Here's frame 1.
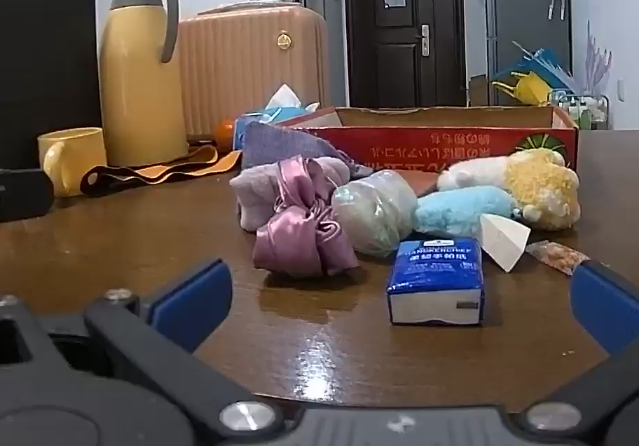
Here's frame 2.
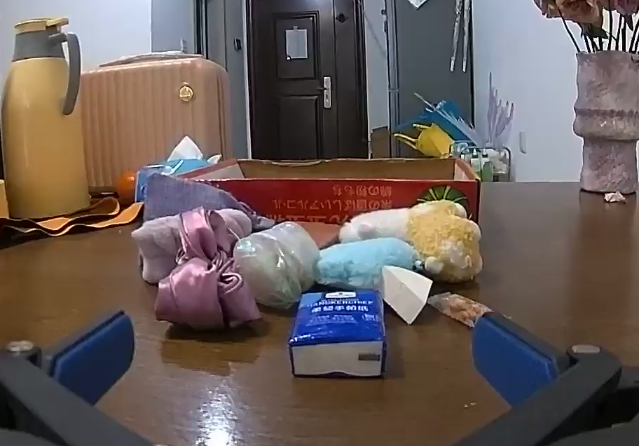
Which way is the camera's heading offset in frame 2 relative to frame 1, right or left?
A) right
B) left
A
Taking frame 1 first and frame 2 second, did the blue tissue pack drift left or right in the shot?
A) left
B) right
A
